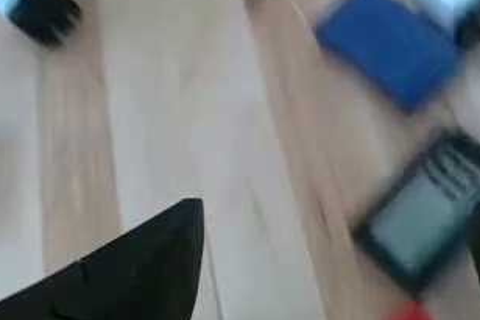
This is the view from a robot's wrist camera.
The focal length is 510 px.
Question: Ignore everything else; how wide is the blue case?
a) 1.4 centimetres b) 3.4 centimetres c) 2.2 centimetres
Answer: b

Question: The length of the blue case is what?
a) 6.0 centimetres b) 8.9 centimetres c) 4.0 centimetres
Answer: a

